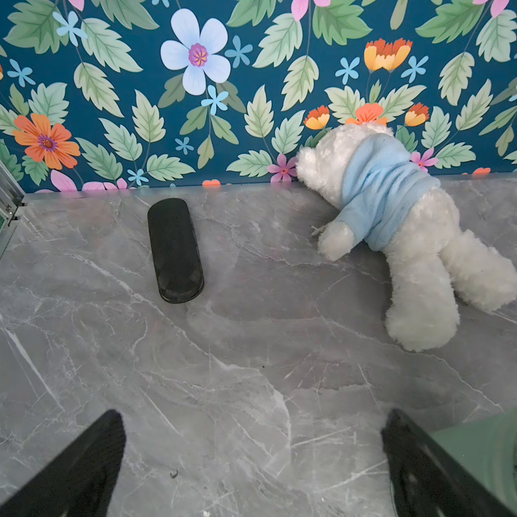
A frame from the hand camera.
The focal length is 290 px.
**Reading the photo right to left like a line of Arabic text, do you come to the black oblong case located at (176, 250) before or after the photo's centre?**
after

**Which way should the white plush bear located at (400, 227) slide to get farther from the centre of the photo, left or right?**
right

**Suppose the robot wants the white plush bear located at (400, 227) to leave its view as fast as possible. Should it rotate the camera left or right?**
left

